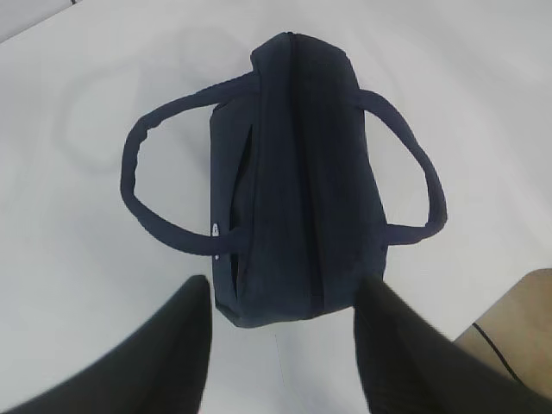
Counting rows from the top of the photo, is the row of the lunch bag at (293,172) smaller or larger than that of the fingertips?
smaller

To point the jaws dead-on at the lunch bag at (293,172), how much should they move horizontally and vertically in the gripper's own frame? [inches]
right 0.4 inches, down 1.2 inches

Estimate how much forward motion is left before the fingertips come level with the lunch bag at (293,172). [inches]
8.2 inches

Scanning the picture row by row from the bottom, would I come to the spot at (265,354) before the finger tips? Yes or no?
yes

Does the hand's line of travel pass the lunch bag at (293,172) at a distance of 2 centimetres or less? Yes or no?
no

